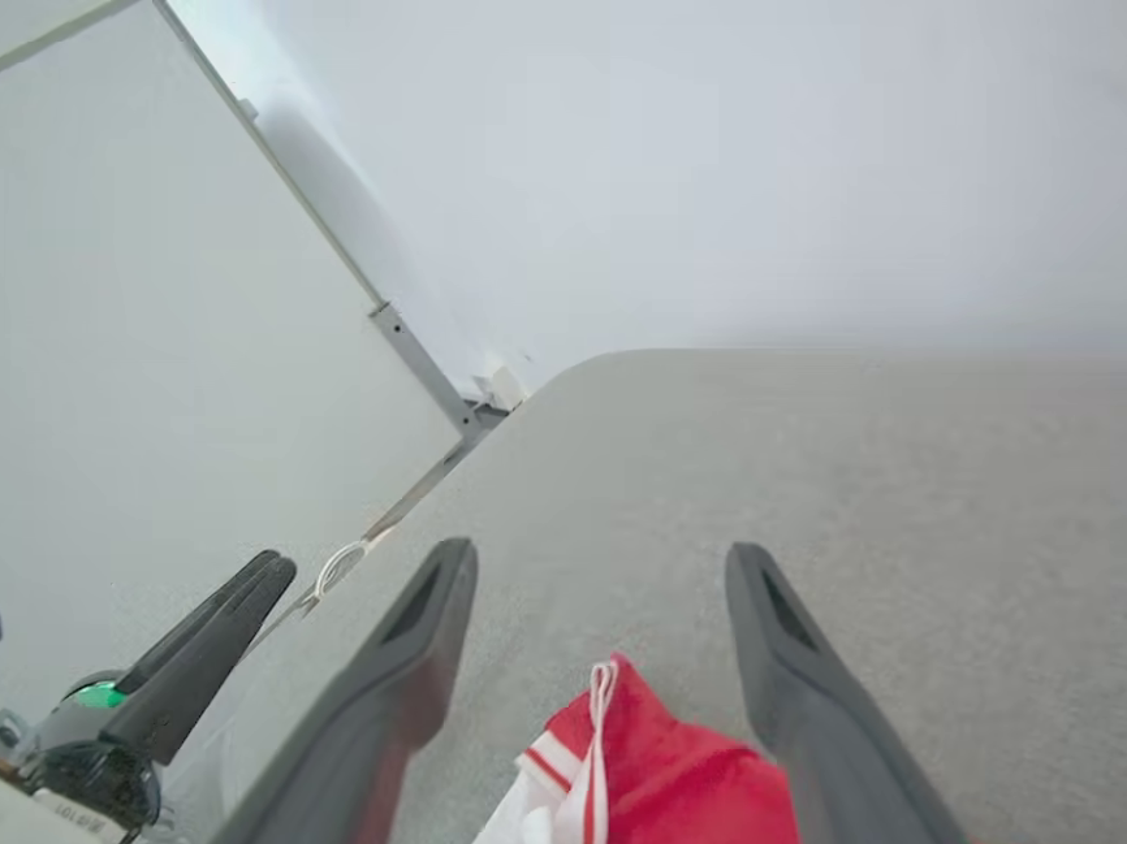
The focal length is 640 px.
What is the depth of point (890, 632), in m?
0.255
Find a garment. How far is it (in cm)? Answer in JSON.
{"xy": [637, 840], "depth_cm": 22.6}
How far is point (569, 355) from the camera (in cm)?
116.4
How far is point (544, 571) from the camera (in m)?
0.419
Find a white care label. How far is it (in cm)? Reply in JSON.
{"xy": [57, 804], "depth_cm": 19.7}
